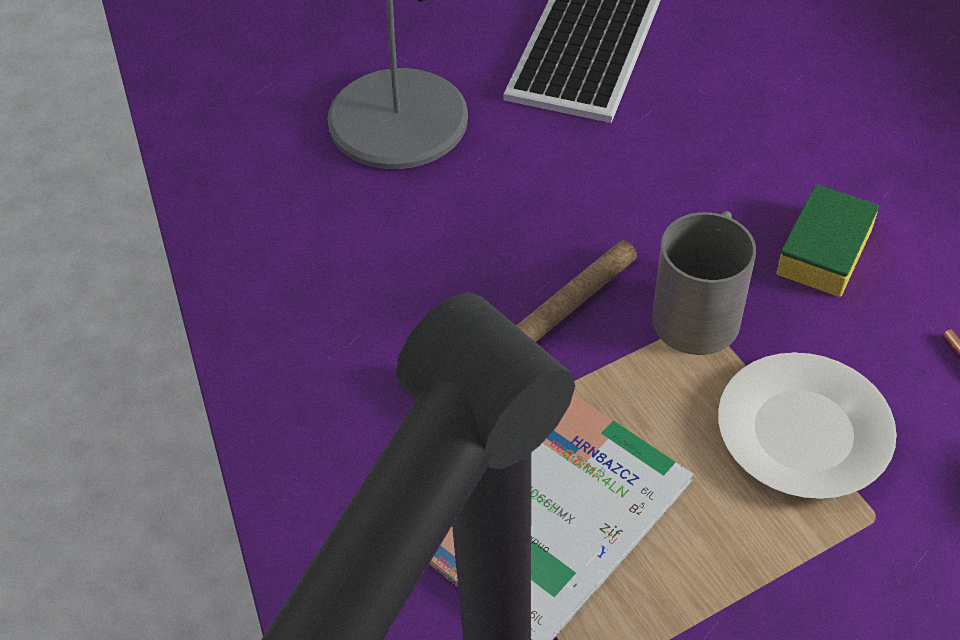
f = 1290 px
> What depth does the camera see the surface at (663, 401) at (cm)? Digits only.
124
> What's the spatial distance between the sponge at (827, 240) and the plate at (807, 425) (cm)? Digits only.
21
> Could you estimate how far the surface at (544, 482) is from the camera (cm)? Digits only.
117
> Of the two, the sponge at (827, 240) and the surface at (614, 554), which one is farther back?
sponge at (827, 240)
> The surface at (527, 55) — depth (cm)? Digits only.
154
> Along the viewing direction, how far away is the mug at (698, 302) (cm)? Digits only.
121
